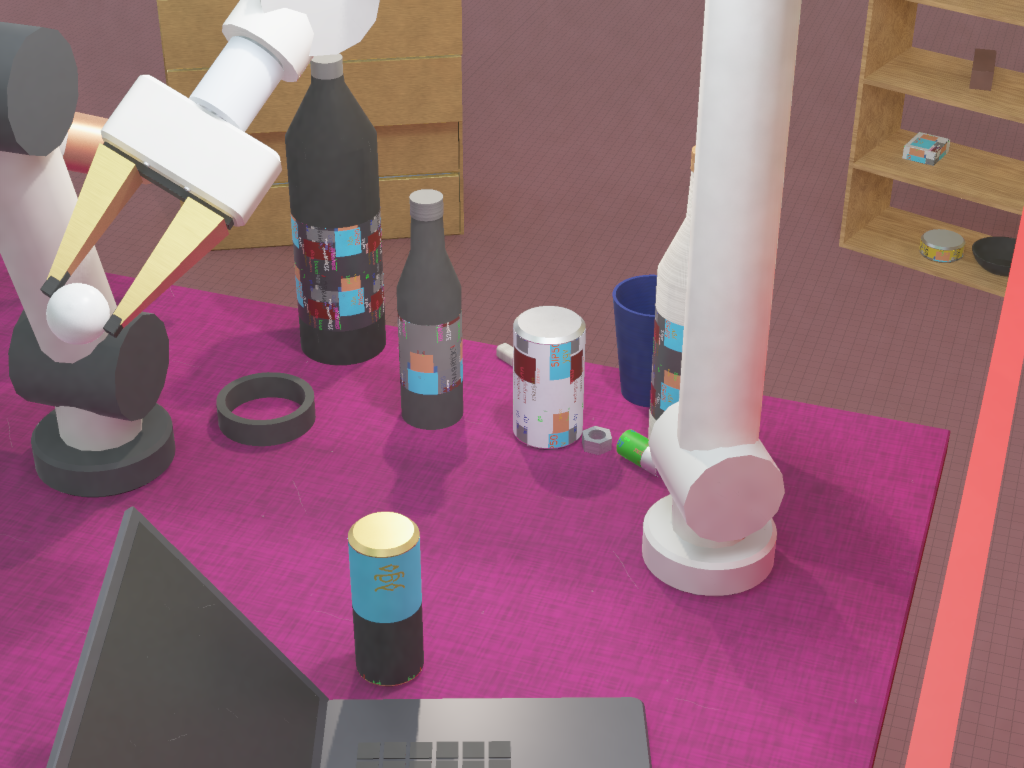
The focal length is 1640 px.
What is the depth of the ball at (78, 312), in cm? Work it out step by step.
Real size: about 4.1 cm
Opposite edges: (56, 335), (99, 292)
Apparent size = sqrt((99 - 56)^2 + (335 - 292)^2) = 61 px
Distance from the camera = focal length * real size / apparent size = 1640 * 4.1 / 61 = 110.2 cm
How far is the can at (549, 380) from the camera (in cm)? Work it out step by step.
Real size: about 13.3 cm
Opposite edges: (549, 306), (549, 449)
Apparent size = 449 - 306 = 143 px
Distance from the camera = focal length * real size / apparent size = 1640 * 13.3 / 143 = 152.5 cm
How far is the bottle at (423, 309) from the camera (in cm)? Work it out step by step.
Real size: about 5.9 cm
Opposite edges: (397, 310), (461, 308)
Apparent size = sqrt((461 - 397)^2 + (310 - 308)^2) = 64 px
Distance from the camera = focal length * real size / apparent size = 1640 * 5.9 / 64 = 151.2 cm
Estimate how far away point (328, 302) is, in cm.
162.6
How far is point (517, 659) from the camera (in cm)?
129.5
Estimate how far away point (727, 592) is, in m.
1.354
